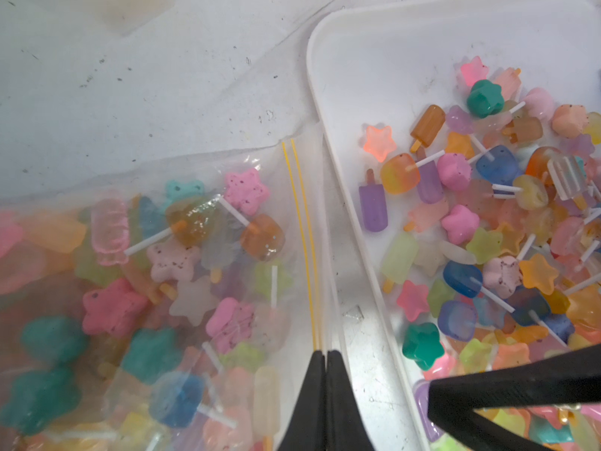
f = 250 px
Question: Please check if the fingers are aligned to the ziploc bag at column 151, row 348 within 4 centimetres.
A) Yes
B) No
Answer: B

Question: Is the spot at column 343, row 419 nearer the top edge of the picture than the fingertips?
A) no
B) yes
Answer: A

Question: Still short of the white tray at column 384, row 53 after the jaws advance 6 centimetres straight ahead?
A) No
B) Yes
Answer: B

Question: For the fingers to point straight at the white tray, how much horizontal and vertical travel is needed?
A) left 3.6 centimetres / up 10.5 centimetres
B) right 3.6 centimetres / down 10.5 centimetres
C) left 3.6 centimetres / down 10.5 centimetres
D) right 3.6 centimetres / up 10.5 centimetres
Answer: D

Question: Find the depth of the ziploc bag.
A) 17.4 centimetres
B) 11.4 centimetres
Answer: B

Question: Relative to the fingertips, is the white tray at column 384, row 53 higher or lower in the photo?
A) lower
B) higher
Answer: B

